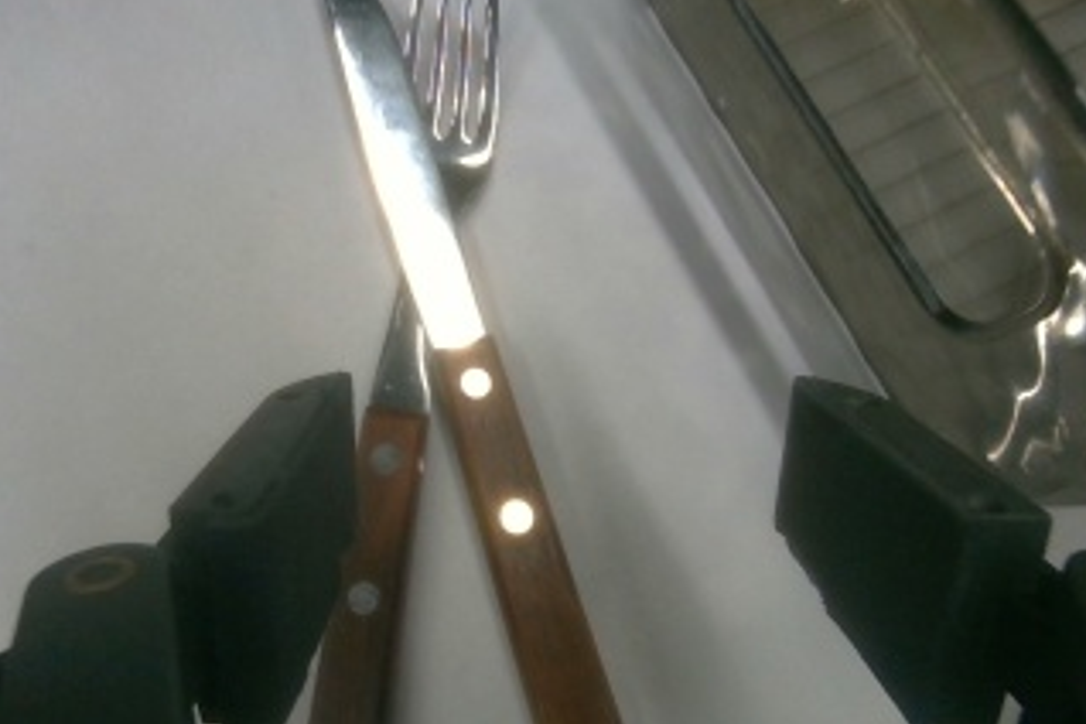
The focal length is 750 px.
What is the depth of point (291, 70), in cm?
17.7
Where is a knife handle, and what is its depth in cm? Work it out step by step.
Location: (554, 650)
Opposite edges: (494, 580), (565, 557)
Apparent size = √((565 − 494)² + (580 − 557)²) = 75 px
True size ≈ 1.4 cm
Distance from the camera = focal length × true size ÷ apparent size = 750 × 1.4 ÷ 75 = 14.0 cm
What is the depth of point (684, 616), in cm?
14.9
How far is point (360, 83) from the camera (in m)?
0.171
